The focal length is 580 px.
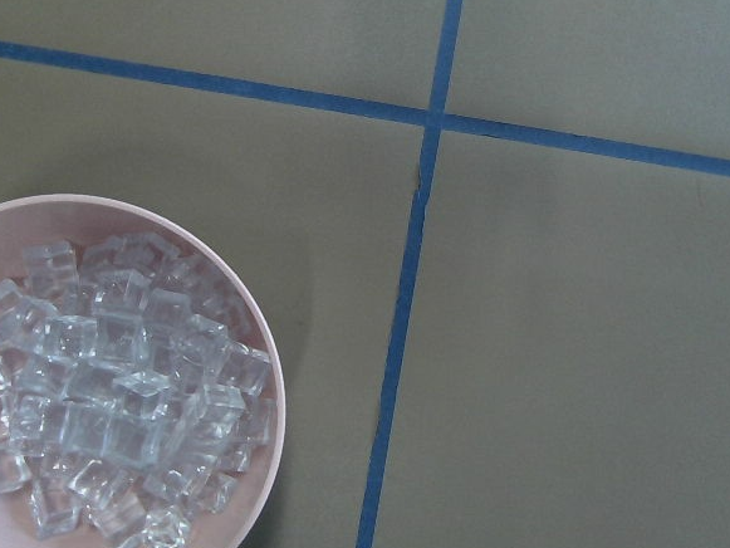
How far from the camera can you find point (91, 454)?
30.8 centimetres

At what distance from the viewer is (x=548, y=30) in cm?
36.4

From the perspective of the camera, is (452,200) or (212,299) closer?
(212,299)

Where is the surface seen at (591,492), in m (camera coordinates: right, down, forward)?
(0.144, 0.139, 0.369)

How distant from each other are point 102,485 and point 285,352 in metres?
0.12

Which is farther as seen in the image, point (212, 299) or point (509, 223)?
point (509, 223)

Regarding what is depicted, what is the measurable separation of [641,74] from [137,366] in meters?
0.35

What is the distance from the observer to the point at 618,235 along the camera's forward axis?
36.7cm

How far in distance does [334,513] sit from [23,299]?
0.22 meters

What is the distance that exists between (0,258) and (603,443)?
1.209 ft

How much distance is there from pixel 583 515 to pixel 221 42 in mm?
376

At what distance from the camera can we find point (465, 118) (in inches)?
14.36

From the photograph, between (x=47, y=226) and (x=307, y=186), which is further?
(x=307, y=186)

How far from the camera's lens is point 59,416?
1.003 feet

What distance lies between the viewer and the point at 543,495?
369mm

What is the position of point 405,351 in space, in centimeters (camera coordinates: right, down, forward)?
(2.5, 4.9, 36.6)

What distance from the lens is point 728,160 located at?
0.37 meters

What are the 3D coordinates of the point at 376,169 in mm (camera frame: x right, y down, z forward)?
(7, -66, 365)

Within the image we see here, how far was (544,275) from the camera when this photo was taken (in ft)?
1.20

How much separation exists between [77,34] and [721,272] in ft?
1.42

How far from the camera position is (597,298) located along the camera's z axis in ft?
1.21
